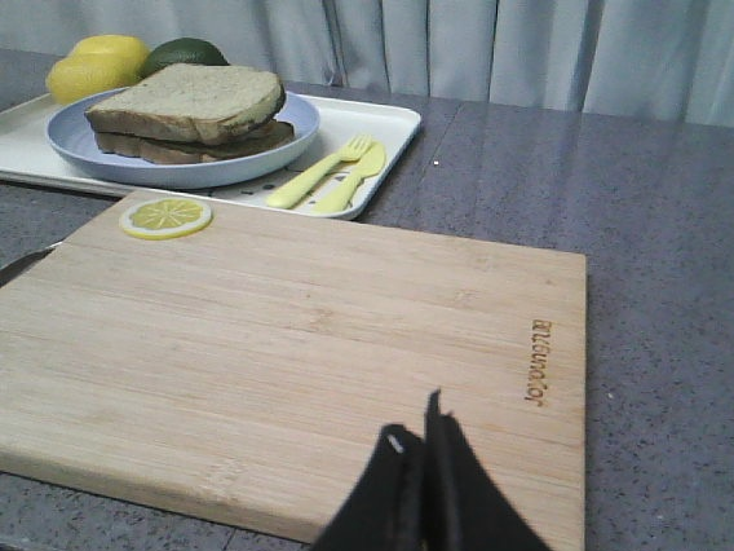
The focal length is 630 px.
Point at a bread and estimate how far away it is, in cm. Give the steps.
Position in the image: (202, 104)
Edges: (100, 101), (281, 106)
Span in the image = √((281 − 100)² + (106 − 101)²) = 181 px
Actual span ≈ 14.9 cm
Depth = focal length × actual span ÷ span in the image = 630 × 14.9 ÷ 181 = 51.9 cm
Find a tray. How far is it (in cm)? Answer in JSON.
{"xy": [30, 161], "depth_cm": 54.6}
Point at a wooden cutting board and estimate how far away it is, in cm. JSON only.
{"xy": [216, 374], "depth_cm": 30.9}
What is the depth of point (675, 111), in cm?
71.2
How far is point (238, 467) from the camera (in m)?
0.263
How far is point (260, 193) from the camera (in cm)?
51.9
